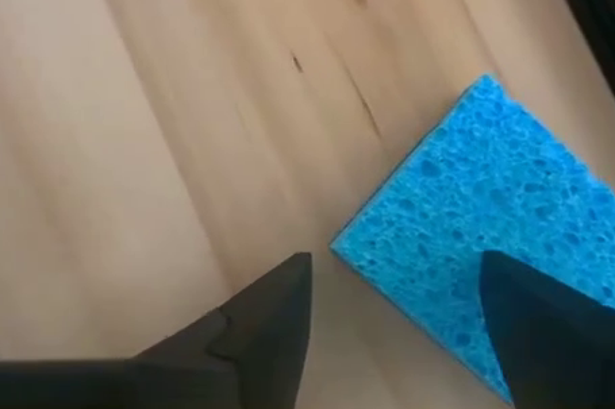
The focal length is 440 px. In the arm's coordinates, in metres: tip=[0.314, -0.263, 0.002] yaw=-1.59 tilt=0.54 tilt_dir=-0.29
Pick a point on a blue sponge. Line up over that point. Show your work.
Blue sponge: pixel (489, 189)
Going straight down, the gripper lands at: (401, 268)
Offset right in the picture ≈ 0.023 m
Offset up in the picture ≈ 0.020 m
Picture right, in the arm's axes = (cos(yaw), sin(yaw)) = (cos(-1.59), sin(-1.59)) = (-0.019, -1.000)
Picture up, in the arm's axes = (-sin(yaw), cos(yaw)) = (1.000, -0.019)
Move = offset right × picture right + offset up × picture up = 0.023 × (-0.019, -1.000) + 0.020 × (1.000, -0.019) = (0.020, -0.023) m
Target = tip + move = (0.314, -0.263) + (0.020, -0.023) = (0.334, -0.286) m
Length of the move = √(0.020² + (-0.023)²) = 0.030 m
Already lined up (within 0.02 m)? 0.030 ≥ 0.02, so no
